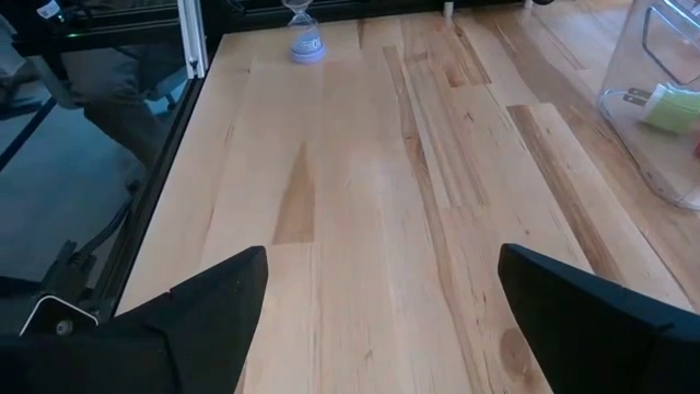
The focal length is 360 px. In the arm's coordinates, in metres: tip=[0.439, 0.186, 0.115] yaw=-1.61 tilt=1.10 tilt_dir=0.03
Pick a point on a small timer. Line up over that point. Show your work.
Small timer: pixel (304, 43)
Where the gripper would land: (406, 372)
Error right in the image: about -0.085 m
Error up in the image: about 0.349 m
Image right, in the arm's axes = (cos(yaw), sin(yaw)) = (cos(-1.61), sin(-1.61)) = (-0.039, -0.999)
Image up, in the arm's axes = (-sin(yaw), cos(yaw)) = (0.999, -0.039)
Move = error right * image right + error up * image up = -0.085 * (-0.039, -0.999) + 0.349 * (0.999, -0.039) = (0.352, 0.071) m
Goal = tip + move = (0.439, 0.186) + (0.352, 0.071) = (0.791, 0.257) m
Length of the move = sqrt(0.352^2 + 0.071^2) = 0.359 m
Lined up before moving (within 0.02 m)? 0.359 >= 0.02, so no
